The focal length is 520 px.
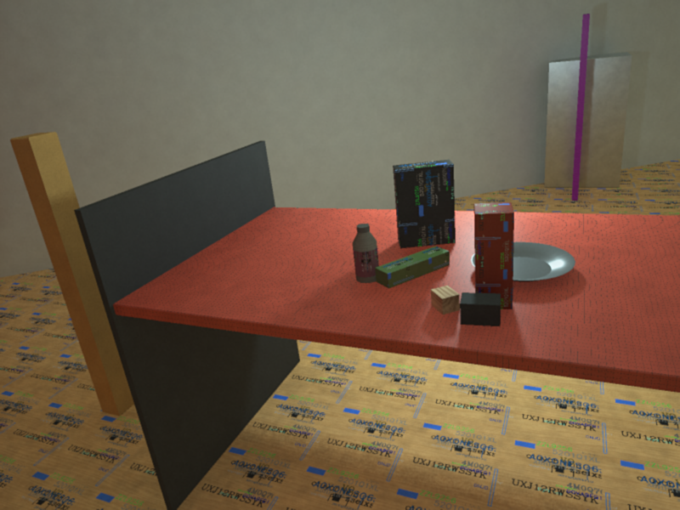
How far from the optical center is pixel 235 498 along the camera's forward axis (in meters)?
1.512

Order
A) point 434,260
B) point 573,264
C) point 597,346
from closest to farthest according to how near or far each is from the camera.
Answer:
point 597,346
point 573,264
point 434,260

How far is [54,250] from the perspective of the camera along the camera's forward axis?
170.5cm

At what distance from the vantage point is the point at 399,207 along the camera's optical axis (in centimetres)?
133.7

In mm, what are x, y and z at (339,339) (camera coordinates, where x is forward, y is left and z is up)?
(1009, 1, -165)

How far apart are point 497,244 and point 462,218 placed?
1.929ft

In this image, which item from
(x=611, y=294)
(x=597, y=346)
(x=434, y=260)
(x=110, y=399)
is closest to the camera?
(x=597, y=346)

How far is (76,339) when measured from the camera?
2544 millimetres

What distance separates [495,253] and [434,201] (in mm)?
380

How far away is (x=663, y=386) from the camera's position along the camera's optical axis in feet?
2.597

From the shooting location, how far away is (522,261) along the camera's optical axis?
121.1 cm

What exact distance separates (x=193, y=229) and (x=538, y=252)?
938mm

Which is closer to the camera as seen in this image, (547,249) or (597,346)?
(597,346)

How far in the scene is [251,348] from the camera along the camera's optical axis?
1808 millimetres

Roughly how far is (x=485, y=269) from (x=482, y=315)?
9.2cm

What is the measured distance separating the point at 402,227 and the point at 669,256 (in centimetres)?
61.3

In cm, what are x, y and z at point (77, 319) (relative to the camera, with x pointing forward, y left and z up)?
(180.0, 91.4, -22.4)

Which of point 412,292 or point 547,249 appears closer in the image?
point 412,292

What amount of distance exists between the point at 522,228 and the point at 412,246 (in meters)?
0.316

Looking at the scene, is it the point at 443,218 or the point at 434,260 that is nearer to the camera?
the point at 434,260

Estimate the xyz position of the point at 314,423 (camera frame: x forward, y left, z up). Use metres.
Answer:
(1.779, 0.089, -0.582)

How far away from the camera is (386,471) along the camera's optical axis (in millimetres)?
1547

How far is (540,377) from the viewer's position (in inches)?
73.96
